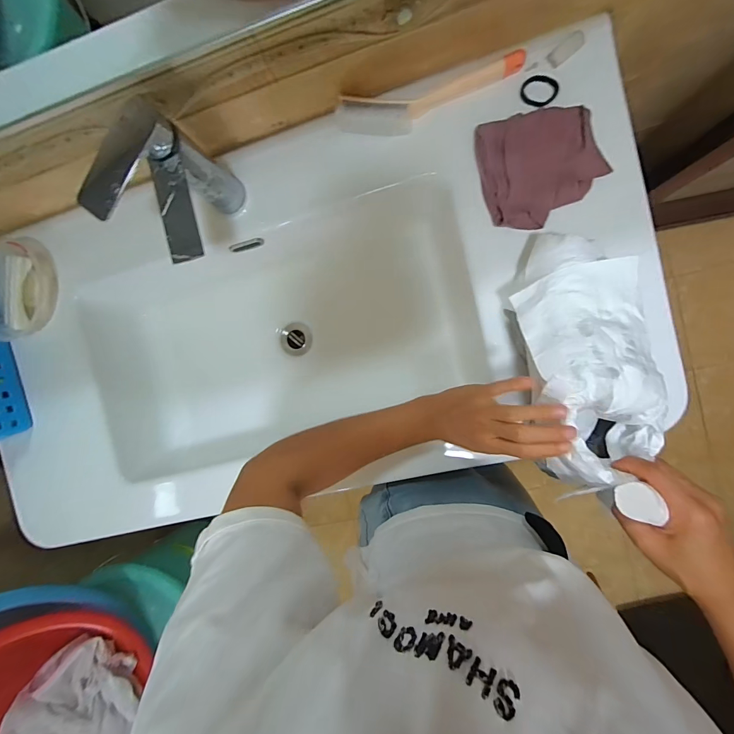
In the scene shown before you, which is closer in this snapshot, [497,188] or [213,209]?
[497,188]

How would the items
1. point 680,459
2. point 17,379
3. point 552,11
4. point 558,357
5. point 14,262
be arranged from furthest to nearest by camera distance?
point 680,459
point 17,379
point 14,262
point 552,11
point 558,357

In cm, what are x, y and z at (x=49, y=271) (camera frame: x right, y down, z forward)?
(-48.6, -14.6, 53.3)

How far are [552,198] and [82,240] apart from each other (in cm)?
66.9

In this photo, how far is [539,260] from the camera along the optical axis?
42.8cm

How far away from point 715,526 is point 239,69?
61.5 centimetres

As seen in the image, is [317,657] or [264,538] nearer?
[317,657]

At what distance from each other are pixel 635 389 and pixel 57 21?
1160mm

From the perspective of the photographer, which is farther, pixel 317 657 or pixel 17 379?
pixel 17 379

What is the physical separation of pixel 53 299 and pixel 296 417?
0.430 metres

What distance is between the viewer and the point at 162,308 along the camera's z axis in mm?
647

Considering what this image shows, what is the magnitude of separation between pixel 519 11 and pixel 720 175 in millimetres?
1019

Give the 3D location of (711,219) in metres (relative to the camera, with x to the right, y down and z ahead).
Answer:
(1.040, -0.449, 1.154)

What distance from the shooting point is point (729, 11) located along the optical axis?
1.745ft

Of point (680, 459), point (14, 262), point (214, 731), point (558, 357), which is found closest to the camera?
point (214, 731)

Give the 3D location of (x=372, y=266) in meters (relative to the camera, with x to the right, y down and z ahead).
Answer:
(0.006, -0.169, 0.610)

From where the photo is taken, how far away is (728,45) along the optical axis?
0.584m

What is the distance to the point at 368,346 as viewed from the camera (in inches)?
25.90

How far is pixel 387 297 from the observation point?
62.7cm

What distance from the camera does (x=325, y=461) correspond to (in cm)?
39.8

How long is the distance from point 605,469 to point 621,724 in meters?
0.198

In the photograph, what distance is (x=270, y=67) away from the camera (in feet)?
1.281

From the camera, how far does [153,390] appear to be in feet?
2.084
